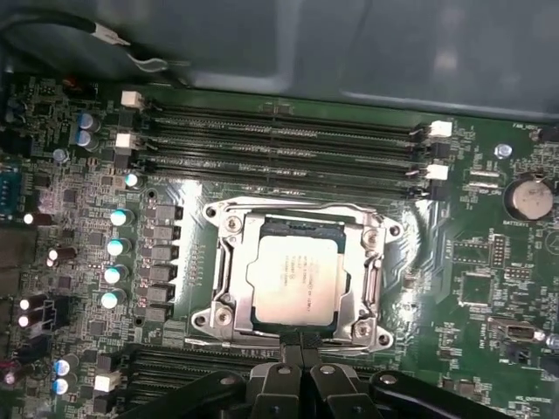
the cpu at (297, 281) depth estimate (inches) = 6.7
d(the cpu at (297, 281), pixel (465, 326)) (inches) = 3.6
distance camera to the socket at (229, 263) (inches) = 6.8
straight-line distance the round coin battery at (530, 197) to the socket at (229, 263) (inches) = 6.1
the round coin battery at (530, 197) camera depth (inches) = 6.8
